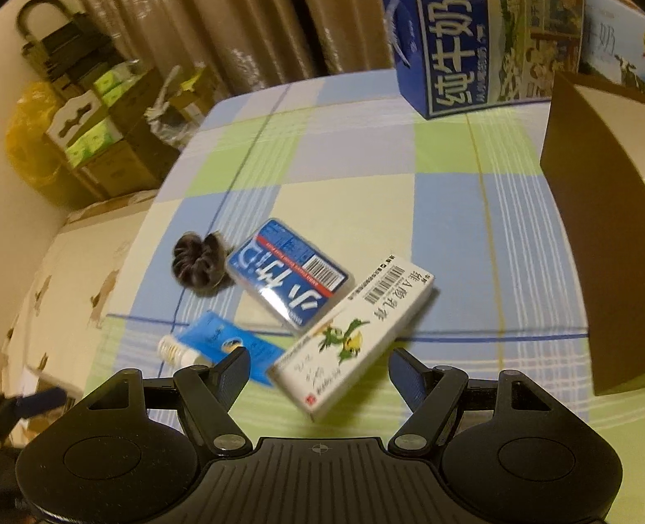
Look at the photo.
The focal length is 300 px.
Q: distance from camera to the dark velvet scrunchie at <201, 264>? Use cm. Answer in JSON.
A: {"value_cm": 26.0}
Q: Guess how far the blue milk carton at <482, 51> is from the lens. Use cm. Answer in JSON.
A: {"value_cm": 26.3}
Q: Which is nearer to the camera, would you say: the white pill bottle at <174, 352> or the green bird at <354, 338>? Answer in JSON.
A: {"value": "green bird"}
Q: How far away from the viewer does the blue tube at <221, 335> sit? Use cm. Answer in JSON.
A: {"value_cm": 24.1}
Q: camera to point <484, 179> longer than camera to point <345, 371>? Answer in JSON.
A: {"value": true}
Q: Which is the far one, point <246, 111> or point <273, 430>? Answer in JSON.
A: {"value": "point <246, 111>"}
